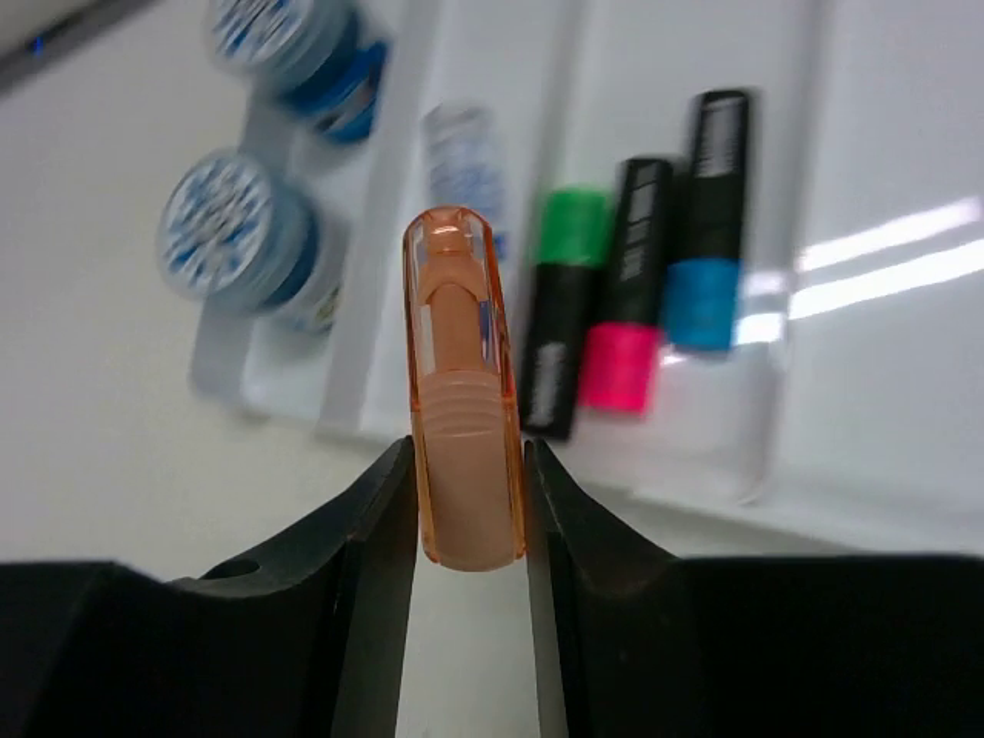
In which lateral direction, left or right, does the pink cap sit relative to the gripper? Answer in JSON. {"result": "right"}
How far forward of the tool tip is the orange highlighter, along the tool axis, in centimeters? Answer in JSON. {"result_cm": 0.7}
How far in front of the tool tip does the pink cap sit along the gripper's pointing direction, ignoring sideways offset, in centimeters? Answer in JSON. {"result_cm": 7.1}
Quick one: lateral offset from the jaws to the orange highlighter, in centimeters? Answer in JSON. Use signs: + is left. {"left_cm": 0.3}
